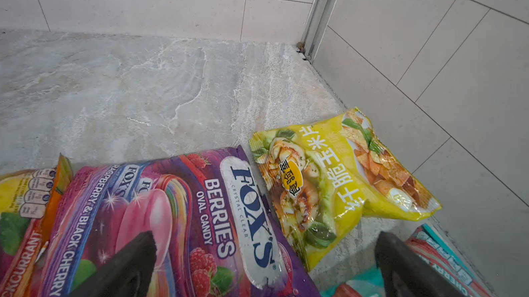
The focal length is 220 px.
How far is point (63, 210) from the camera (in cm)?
14.6
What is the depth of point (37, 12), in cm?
33.3
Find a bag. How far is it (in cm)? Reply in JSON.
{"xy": [189, 197], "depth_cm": 16.1}
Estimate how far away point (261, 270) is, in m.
0.15
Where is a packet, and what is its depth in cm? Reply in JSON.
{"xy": [333, 176], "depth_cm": 18.6}
